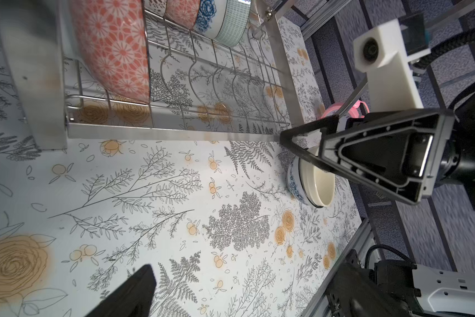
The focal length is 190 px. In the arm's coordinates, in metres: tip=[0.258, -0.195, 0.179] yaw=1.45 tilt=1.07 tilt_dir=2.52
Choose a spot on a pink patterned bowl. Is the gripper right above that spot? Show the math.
Pink patterned bowl: pixel (108, 23)
Spot straight below the gripper: (147, 262)
Offset right in the picture ≈ -0.086 m
Offset up in the picture ≈ 0.139 m
Picture right, in the arm's axes = (cos(yaw), sin(yaw)) = (cos(1.45), sin(1.45)) = (0.121, 0.993)
Picture up, in the arm's axes = (-sin(yaw), cos(yaw)) = (-0.993, 0.121)
Move = offset right · picture right + offset up · picture up = -0.086 · (0.121, 0.993) + 0.139 · (-0.993, 0.121) = (-0.148, -0.069) m
Goal = tip + move = (0.258, -0.195) + (-0.148, -0.069) = (0.110, -0.264) m
Distance to move = √((-0.148)² + (-0.069)²) = 0.163 m
Lined up (within 0.02 m)? 0.163 ≥ 0.02, so no
